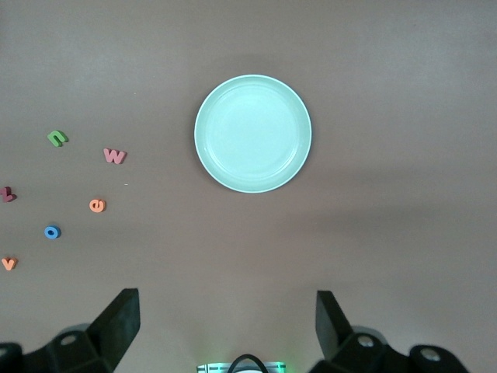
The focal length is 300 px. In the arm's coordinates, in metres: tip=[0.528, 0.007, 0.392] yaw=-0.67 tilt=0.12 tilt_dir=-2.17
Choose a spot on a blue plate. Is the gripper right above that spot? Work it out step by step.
Blue plate: pixel (252, 124)
Where the gripper would land: (240, 170)
Offset right in the picture ≈ 0.023 m
Offset up in the picture ≈ 0.080 m
Picture right, in the arm's axes = (cos(yaw), sin(yaw)) = (cos(-0.67), sin(-0.67)) = (0.784, -0.621)
Picture up, in the arm's axes = (-sin(yaw), cos(yaw)) = (0.621, 0.784)
Move = offset right * picture right + offset up * picture up = 0.023 * (0.784, -0.621) + 0.080 * (0.621, 0.784) = (0.068, 0.048) m
Goal = tip + move = (0.528, 0.007) + (0.068, 0.048) = (0.596, 0.055) m
Length of the move = sqrt(0.068^2 + 0.048^2) = 0.083 m
Lined up (within 0.02 m)? 0.083 >= 0.02, so no
